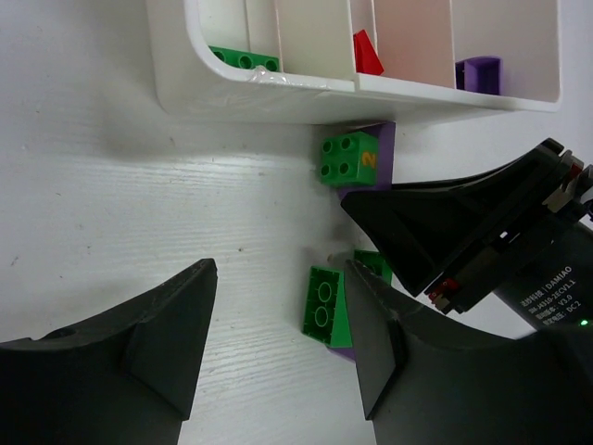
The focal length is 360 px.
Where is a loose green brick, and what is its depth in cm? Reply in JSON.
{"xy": [324, 306], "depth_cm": 23.7}
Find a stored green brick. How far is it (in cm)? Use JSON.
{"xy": [243, 60], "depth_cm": 20.1}
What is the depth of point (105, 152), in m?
0.18
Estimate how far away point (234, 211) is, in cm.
21.7
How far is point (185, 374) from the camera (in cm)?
10.8
